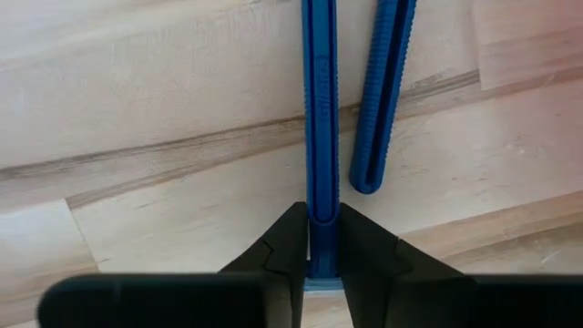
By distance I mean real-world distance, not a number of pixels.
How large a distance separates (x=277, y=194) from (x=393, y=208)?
4.3 cm

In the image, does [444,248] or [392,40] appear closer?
[392,40]

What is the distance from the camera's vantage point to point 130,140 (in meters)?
0.10

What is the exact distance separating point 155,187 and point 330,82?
69 mm

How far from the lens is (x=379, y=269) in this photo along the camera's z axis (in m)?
0.06

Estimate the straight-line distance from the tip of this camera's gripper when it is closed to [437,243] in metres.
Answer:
0.05

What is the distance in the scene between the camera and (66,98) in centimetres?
9.5

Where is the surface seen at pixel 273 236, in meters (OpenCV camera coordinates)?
(-0.005, 0.018, 0.077)

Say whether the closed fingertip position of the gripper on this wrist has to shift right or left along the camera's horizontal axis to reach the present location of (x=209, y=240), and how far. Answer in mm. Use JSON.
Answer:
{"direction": "left", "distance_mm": 42}

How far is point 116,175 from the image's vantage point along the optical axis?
0.10 m

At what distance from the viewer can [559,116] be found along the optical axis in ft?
0.34

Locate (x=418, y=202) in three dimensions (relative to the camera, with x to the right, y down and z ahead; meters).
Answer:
(0.046, 0.013, 0.109)

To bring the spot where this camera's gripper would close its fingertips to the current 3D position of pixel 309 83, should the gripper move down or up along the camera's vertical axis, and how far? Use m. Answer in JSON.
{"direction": "up", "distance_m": 0.044}

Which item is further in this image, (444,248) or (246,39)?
(444,248)

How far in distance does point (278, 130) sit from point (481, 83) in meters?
0.07

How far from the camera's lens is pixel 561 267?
11.9cm

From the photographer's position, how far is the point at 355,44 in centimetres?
9.5

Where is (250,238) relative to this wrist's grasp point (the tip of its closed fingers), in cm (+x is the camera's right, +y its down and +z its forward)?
(-2.6, 0.7, 0.0)

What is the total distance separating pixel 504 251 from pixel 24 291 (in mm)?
187

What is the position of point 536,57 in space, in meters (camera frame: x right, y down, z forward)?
(0.082, -0.037, 0.098)

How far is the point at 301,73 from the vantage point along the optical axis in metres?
0.10

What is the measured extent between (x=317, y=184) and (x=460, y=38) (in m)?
0.07

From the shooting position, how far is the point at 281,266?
6.2 centimetres

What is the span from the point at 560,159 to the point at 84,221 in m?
0.17

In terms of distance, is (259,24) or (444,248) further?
(444,248)
